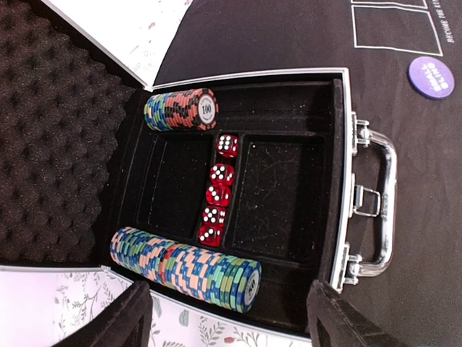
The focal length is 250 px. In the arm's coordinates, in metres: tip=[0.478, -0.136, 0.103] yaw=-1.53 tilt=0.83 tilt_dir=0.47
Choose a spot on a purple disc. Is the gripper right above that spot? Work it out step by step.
Purple disc: pixel (430, 76)
Spot straight below the gripper: (279, 271)
Offset right in the image ≈ 0.156 m
Offset up in the image ≈ 0.153 m
Image right, in the arm's axes = (cos(yaw), sin(yaw)) = (cos(-1.53), sin(-1.53)) = (0.041, -0.999)
Image up, in the arm's axes = (-sin(yaw), cos(yaw)) = (0.999, 0.041)
Move = offset right × image right + offset up × image up = 0.156 × (0.041, -0.999) + 0.153 × (0.999, 0.041) = (0.159, -0.150) m
Target = tip + move = (0.478, -0.136) + (0.159, -0.150) = (0.637, -0.286) m
Distance to move = √(0.159² + (-0.150)²) = 0.219 m
Lined up (within 0.02 m)? 0.219 ≥ 0.02, so no
